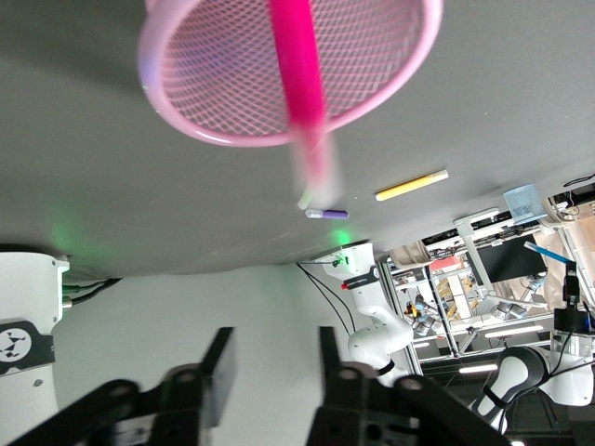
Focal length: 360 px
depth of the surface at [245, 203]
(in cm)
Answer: 52.8
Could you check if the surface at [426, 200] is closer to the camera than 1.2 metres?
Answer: yes
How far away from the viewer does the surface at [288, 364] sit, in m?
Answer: 1.164
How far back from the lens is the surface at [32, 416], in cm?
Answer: 41.4
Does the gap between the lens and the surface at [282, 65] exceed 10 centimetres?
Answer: yes
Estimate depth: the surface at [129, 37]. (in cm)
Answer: 19.7
